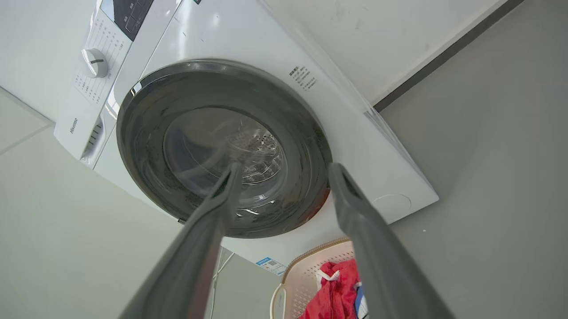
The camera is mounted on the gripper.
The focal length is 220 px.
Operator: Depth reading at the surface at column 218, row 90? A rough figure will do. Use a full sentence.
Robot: The image puts the surface at column 218, row 90 at a depth of 39 centimeters.
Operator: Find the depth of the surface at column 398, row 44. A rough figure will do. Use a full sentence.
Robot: Looking through the camera, the surface at column 398, row 44 is about 87 centimeters away.
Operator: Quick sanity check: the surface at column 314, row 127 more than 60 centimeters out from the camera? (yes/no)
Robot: No.
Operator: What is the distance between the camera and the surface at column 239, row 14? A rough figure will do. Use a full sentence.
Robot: Relative to the camera, the surface at column 239, row 14 sits at a depth of 35 centimeters.
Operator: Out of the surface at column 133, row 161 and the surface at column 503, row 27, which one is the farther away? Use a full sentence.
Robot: Between the surface at column 133, row 161 and the surface at column 503, row 27, the object deeper in the scene is the surface at column 503, row 27.
